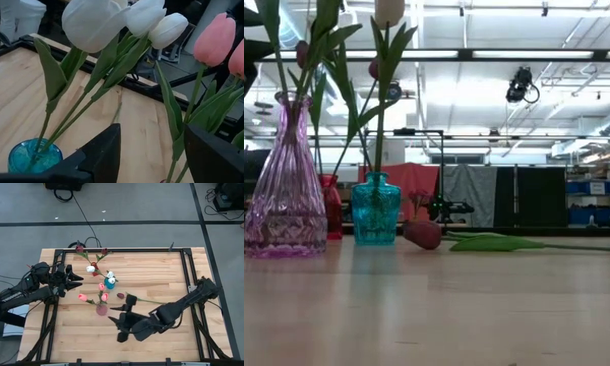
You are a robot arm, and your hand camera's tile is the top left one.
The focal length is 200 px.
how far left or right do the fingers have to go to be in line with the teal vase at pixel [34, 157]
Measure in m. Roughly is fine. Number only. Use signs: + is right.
-0.15
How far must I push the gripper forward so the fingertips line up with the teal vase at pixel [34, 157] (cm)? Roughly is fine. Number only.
13
